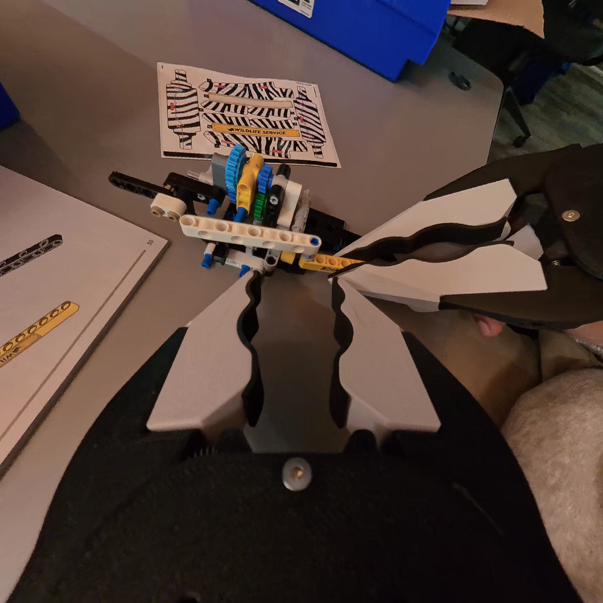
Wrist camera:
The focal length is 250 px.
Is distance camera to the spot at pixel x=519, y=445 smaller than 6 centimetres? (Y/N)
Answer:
N
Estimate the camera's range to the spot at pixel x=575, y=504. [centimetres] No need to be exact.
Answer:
13 centimetres
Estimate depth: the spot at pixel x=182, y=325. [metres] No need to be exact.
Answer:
0.15 metres
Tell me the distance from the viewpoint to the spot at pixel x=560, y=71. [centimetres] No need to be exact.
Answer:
160 centimetres
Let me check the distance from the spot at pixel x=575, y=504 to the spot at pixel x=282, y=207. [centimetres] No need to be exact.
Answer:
21 centimetres
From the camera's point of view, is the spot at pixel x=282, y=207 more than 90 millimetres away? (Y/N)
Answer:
Y
